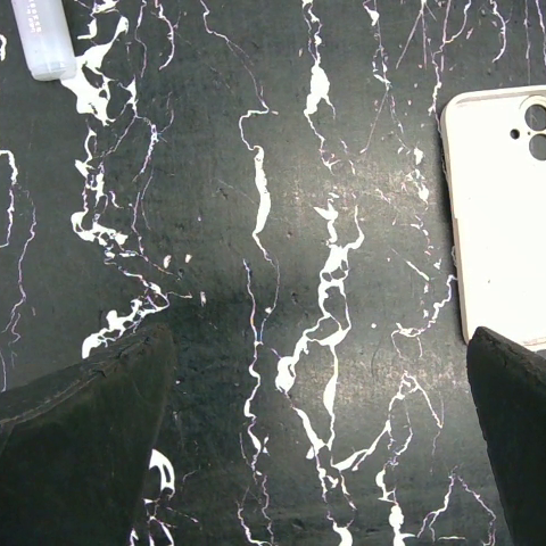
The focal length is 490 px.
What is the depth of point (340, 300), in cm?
28.3
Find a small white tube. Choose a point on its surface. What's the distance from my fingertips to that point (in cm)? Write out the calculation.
Where the fingertips would meet: pixel (318, 336), depth ~ 14.9 cm
Small white tube: pixel (46, 41), depth ~ 24.9 cm
Ahead = object depth - fingertip depth = 24.9 - 14.9 = 10.0 cm
Right of the fingertips ~ -14.2 cm
Down from the fingertips ~ -13.9 cm
Total distance = sqrt(ahead**2 + right**2 + down**2) = sqrt(10.0**2 + (-14.2)**2 + (-13.9)**2) = 22.2 cm
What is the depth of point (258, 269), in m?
0.278
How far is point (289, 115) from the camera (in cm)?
27.5
